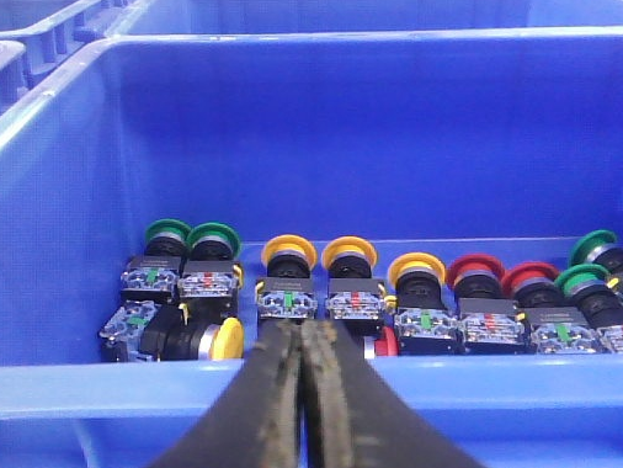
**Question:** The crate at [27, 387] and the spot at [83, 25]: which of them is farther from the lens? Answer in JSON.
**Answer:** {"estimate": "spot at [83, 25]"}

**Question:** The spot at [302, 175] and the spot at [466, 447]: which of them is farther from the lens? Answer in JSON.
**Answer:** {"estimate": "spot at [302, 175]"}

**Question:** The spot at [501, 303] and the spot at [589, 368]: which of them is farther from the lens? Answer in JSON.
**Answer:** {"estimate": "spot at [501, 303]"}

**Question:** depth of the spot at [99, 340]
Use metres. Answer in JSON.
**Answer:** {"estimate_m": 0.350}

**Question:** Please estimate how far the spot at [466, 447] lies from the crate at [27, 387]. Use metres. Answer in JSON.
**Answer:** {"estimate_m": 0.113}

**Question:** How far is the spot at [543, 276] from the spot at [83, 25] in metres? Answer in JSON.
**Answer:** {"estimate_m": 0.415}

